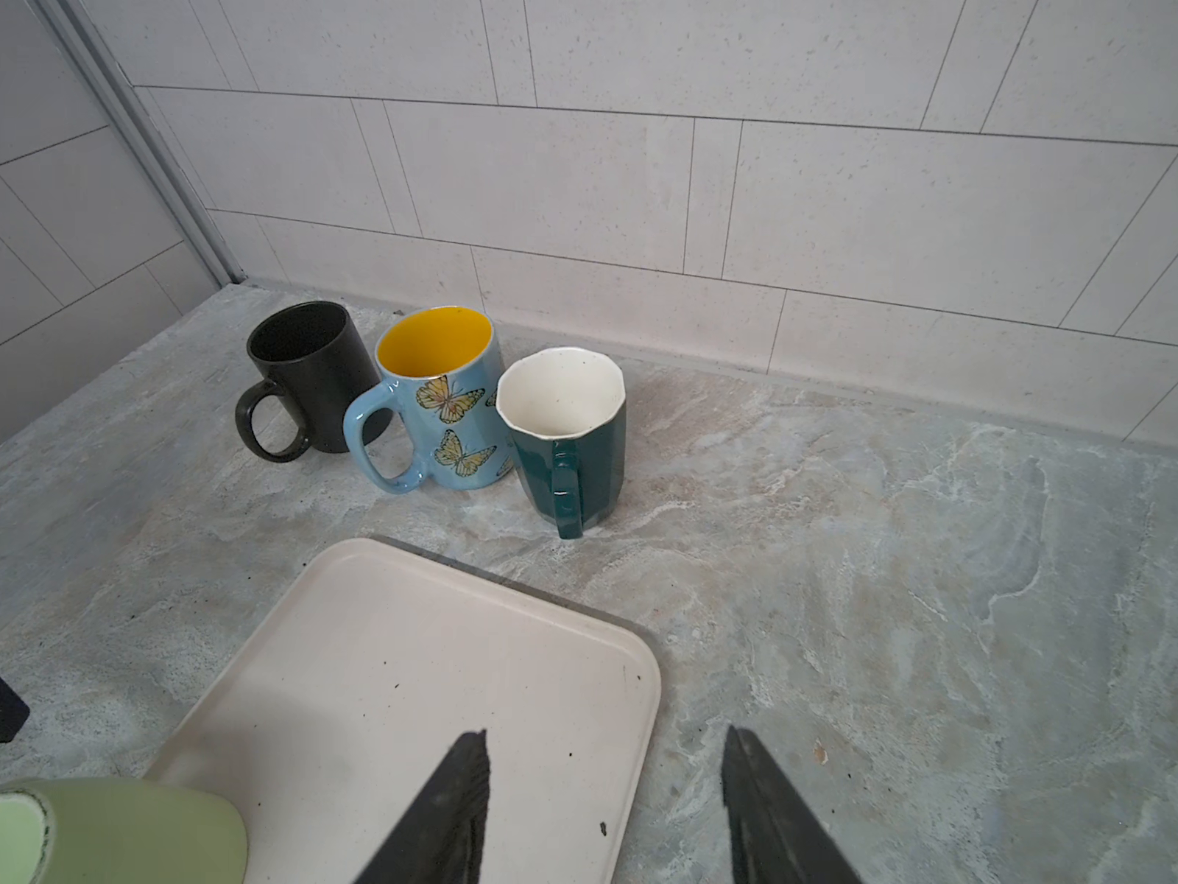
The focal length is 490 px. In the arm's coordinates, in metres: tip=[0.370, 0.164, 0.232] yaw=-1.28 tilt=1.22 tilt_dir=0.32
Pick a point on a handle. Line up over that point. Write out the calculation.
Handle: pixel (263, 388)
Where the gripper would land: below the image
Error right in the image ~ -0.273 m
Error up in the image ~ 0.290 m
Image right, in the arm's axes = (cos(yaw), sin(yaw)) = (cos(-1.28), sin(-1.28)) = (0.287, -0.958)
Image up, in the arm's axes = (-sin(yaw), cos(yaw)) = (0.958, 0.287)
Move = error right * image right + error up * image up = -0.273 * (0.287, -0.958) + 0.290 * (0.958, 0.287) = (0.199, 0.345) m
Goal = tip + move = (0.370, 0.164) + (0.199, 0.345) = (0.569, 0.509) m
Distance to move = sqrt(0.199**2 + 0.345**2) = 0.398 m
Lined up before moving (within 0.02 m)? 0.398 >= 0.02, so no
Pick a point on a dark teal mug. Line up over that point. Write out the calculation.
Dark teal mug: pixel (563, 388)
Where the gripper would land: below the image
Error right in the image ~ -0.033 m
Error up in the image ~ 0.258 m
Image right, in the arm's axes = (cos(yaw), sin(yaw)) = (cos(-1.28), sin(-1.28)) = (0.287, -0.958)
Image up, in the arm's axes = (-sin(yaw), cos(yaw)) = (0.958, 0.287)
Move = error right * image right + error up * image up = -0.033 * (0.287, -0.958) + 0.258 * (0.958, 0.287) = (0.238, 0.106) m
Goal = tip + move = (0.370, 0.164) + (0.238, 0.106) = (0.608, 0.270) m
Distance to move = sqrt(0.238**2 + 0.106**2) = 0.261 m
Lined up before moving (within 0.02 m)? 0.261 >= 0.02, so no
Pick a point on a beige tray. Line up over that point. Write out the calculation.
Beige tray: pixel (396, 655)
Where the gripper would land: below the image
Error right in the image ~ -0.150 m
Error up in the image ~ 0.120 m
Image right, in the arm's axes = (cos(yaw), sin(yaw)) = (cos(-1.28), sin(-1.28)) = (0.287, -0.958)
Image up, in the arm's axes = (-sin(yaw), cos(yaw)) = (0.958, 0.287)
Move = error right * image right + error up * image up = -0.150 * (0.287, -0.958) + 0.120 * (0.958, 0.287) = (0.072, 0.178) m
Goal = tip + move = (0.370, 0.164) + (0.072, 0.178) = (0.442, 0.342) m
Distance to move = sqrt(0.072**2 + 0.178**2) = 0.192 m
Lined up before moving (within 0.02 m)? 0.192 >= 0.02, so no
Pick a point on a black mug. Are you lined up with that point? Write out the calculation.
Black mug: pixel (322, 366)
Where the gripper would land: below the image
Error right in the image ~ -0.229 m
Error up in the image ~ 0.303 m
Image right, in the arm's axes = (cos(yaw), sin(yaw)) = (cos(-1.28), sin(-1.28)) = (0.287, -0.958)
Image up, in the arm's axes = (-sin(yaw), cos(yaw)) = (0.958, 0.287)
Move = error right * image right + error up * image up = -0.229 * (0.287, -0.958) + 0.303 * (0.958, 0.287) = (0.225, 0.306) m
Goal = tip + move = (0.370, 0.164) + (0.225, 0.306) = (0.595, 0.470) m
Distance to move = sqrt(0.225**2 + 0.306**2) = 0.380 m
Lined up (within 0.02 m)? 0.380 >= 0.02, so no
